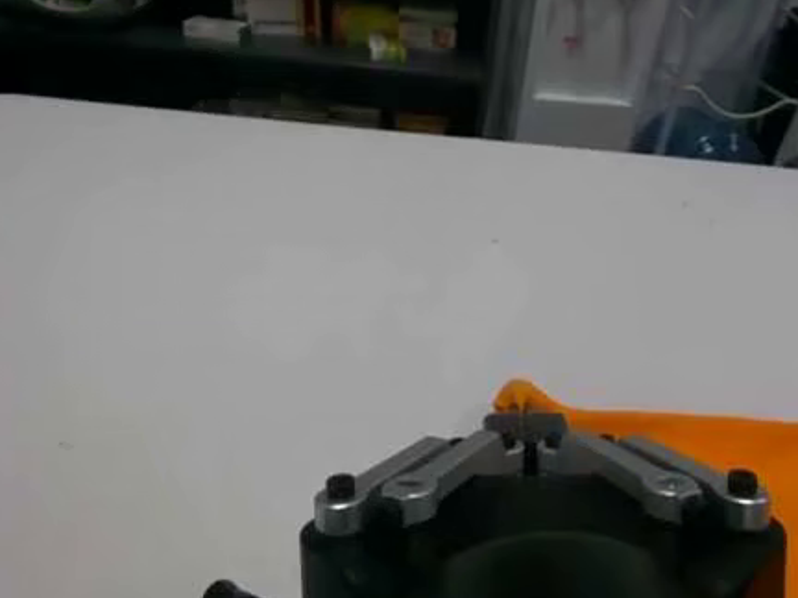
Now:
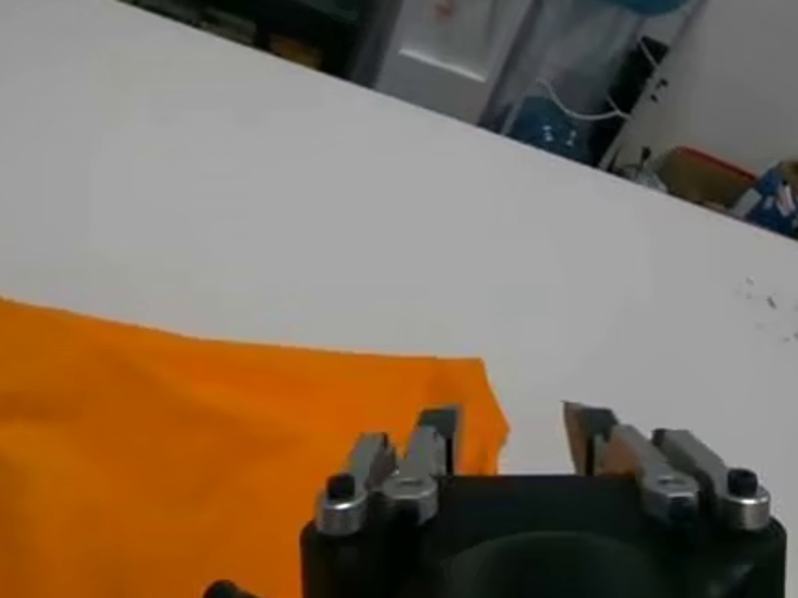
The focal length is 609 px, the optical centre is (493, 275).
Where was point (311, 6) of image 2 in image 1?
[434, 75]
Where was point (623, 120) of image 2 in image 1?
[794, 107]
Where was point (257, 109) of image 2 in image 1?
[502, 221]
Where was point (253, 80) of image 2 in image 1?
[478, 180]
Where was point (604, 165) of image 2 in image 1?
[779, 161]
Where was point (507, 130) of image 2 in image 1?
[661, 150]
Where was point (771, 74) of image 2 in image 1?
out of view
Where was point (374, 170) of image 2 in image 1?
[685, 271]
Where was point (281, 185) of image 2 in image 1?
[589, 334]
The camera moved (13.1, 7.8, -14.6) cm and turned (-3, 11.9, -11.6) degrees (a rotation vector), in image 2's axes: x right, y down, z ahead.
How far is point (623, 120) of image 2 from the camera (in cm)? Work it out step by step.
Same point in image 1: (794, 107)
Lens distortion: small
With the camera's turn undone = (794, 107) rotated by (3, -11.9, 11.6) degrees = (681, 135)
Shift in x = 681 - 623 = 58 px
Pixels from centre = 681 - 493 = 188 px
Depth = (focal length · move right - pixels from centre · move ahead) / shift = (609 · 13.1 - 188 · (-14.6)) / 58 = (7977.9 - (-2744.8)) / 58 = 10722.7 / 58 = 184.9 cm
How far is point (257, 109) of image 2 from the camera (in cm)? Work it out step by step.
Same point in image 1: (502, 221)
Lens distortion: small
With the camera's turn undone = (502, 221) rotated by (3, -11.9, 11.6) degrees = (389, 178)
Shift in x = 389 - 257 = 132 px
Pixels from centre = 389 - 493 = -104 px
Depth = (focal length · move right - pixels from centre · move ahead) / shift = (609 · 13.1 - (-104) · (-14.6)) / 132 = (7977.9 - 1518.4) / 132 = 6459.5 / 132 = 48.9 cm
